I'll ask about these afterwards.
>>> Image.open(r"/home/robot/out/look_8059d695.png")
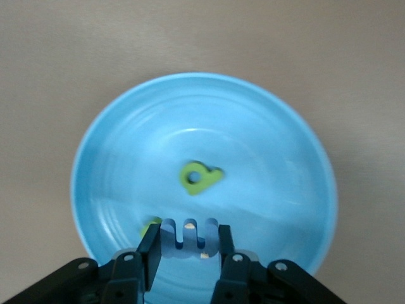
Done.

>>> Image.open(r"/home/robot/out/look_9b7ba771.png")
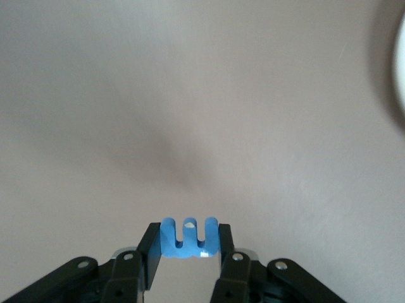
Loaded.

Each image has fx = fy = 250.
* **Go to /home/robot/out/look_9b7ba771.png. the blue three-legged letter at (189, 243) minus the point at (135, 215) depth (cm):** -8.7
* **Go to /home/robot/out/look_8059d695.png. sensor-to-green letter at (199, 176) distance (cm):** 20.0
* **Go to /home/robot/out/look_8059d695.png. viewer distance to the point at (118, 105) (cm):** 17.5
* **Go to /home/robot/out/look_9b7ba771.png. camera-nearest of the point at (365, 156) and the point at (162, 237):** point at (162, 237)
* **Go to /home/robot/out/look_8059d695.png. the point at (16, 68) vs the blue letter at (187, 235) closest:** blue letter at (187, 235)
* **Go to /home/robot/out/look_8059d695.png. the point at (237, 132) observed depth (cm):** 19.0
